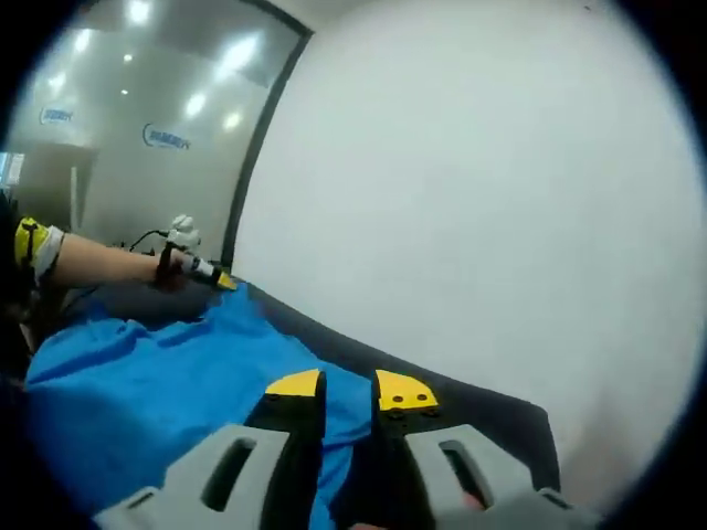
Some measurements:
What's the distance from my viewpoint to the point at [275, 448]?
4.8 cm.

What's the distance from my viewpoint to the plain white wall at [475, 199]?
43.0 cm.

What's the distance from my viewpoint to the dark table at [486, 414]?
28.8 cm.

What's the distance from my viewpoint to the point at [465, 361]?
41.8 cm.

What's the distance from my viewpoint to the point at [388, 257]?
54.7 cm.

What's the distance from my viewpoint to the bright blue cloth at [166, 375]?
21.1 cm.

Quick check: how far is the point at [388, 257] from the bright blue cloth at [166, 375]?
50.1 cm.

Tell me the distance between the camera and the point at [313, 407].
7.4 cm.

